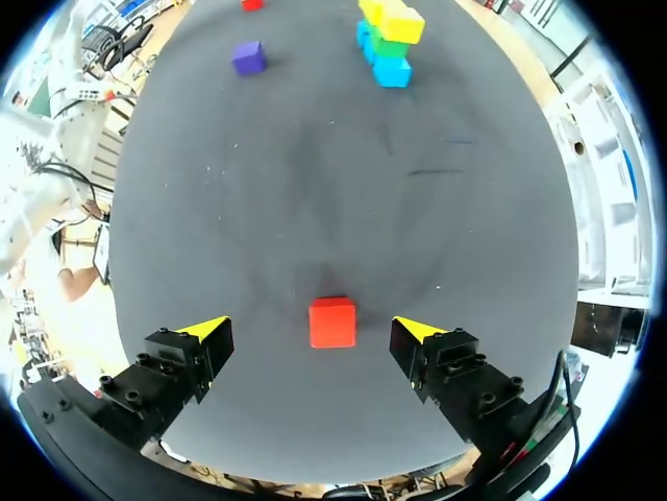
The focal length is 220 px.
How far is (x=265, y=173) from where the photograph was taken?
0.180 metres

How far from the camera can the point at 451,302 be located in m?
0.164

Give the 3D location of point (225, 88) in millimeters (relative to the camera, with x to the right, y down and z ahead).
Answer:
(-108, -178, 191)

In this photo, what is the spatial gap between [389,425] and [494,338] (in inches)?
5.51

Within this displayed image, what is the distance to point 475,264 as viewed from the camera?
0.539 feet

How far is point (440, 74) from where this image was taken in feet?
0.582

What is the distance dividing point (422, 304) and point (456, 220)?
79 mm

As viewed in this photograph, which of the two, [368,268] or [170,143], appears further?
[170,143]

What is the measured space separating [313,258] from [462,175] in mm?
158

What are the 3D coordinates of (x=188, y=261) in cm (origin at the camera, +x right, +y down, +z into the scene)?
(-12.2, 1.7, 17.9)

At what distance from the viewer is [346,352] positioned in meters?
0.167

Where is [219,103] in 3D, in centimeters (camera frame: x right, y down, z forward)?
(-11.0, -15.4, 18.9)

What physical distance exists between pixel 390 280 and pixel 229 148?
0.610 feet

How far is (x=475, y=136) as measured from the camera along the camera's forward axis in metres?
0.171

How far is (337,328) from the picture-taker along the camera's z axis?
0.137 meters

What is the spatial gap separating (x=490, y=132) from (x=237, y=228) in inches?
11.32

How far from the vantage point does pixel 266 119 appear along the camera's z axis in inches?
7.23

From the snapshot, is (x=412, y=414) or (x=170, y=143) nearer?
(x=412, y=414)

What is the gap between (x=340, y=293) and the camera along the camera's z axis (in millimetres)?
170

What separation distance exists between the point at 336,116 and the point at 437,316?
7.91 inches
